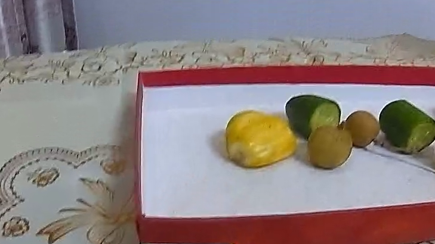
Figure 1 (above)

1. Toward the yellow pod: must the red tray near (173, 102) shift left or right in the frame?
Right
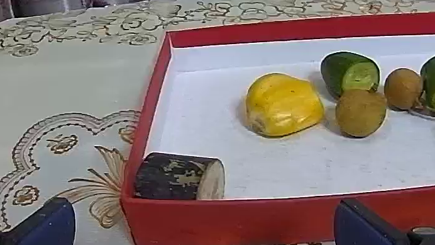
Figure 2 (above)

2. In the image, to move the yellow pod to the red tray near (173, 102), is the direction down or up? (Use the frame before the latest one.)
Up
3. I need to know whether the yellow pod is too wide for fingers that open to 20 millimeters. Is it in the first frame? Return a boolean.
True
